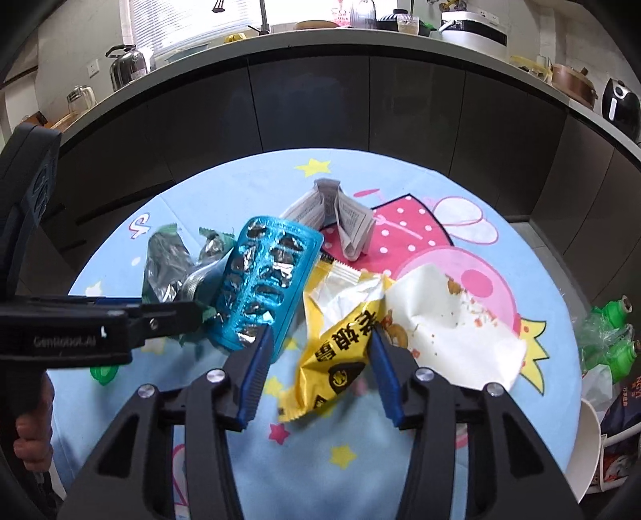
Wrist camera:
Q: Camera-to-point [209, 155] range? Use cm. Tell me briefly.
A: It's roughly 68.3 centimetres from the lens.
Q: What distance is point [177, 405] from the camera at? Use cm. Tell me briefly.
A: 6.3 centimetres from the camera.
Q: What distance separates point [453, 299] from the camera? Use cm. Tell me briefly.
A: Estimated at 11.9 centimetres.
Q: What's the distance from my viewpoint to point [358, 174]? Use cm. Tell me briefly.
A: 28.9 centimetres from the camera.
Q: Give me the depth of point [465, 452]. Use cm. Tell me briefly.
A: Roughly 9.4 centimetres.
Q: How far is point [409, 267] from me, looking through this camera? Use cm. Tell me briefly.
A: Its depth is about 18.8 centimetres.
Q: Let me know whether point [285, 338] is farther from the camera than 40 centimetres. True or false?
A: False.
